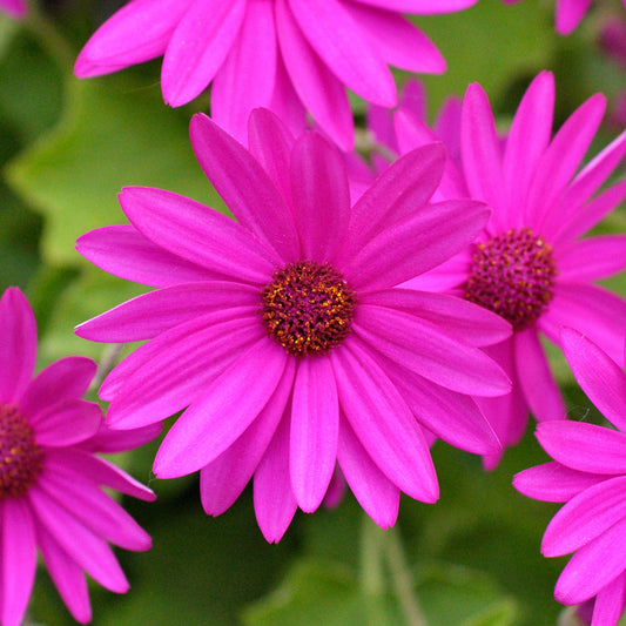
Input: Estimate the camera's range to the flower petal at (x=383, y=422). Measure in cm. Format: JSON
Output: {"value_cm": 17.3}
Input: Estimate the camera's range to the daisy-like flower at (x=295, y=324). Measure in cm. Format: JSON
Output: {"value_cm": 18.1}
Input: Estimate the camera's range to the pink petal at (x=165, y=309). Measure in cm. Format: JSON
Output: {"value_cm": 16.8}
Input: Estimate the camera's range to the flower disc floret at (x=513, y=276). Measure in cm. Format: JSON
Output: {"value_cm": 18.8}
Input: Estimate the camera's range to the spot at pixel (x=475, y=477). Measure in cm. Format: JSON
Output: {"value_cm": 26.5}
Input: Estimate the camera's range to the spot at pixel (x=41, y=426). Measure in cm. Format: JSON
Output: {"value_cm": 19.0}
